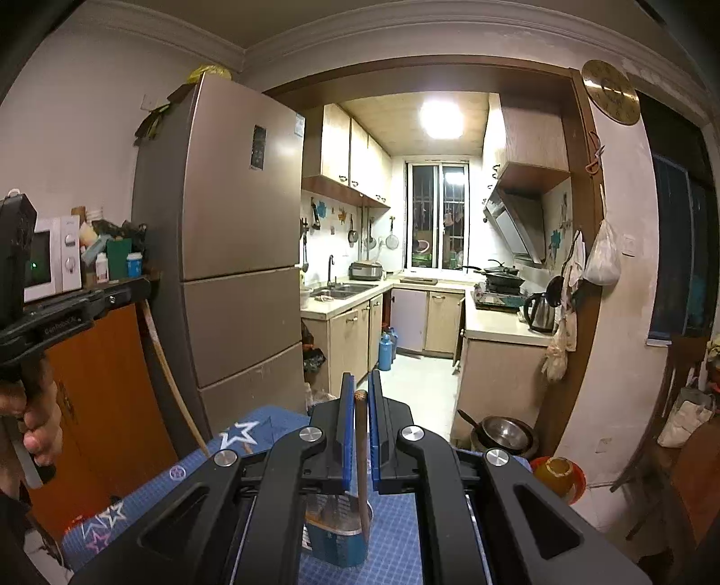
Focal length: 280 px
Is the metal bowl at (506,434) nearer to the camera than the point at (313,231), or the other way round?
metal bowl at (506,434)
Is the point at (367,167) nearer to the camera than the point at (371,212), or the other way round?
point at (367,167)
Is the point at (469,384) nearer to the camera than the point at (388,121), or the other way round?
point at (469,384)
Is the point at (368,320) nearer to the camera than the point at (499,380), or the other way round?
point at (499,380)
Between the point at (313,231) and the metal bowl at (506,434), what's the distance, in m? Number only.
2.15
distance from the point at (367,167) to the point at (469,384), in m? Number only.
2.03
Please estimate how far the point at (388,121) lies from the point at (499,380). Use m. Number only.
2.21
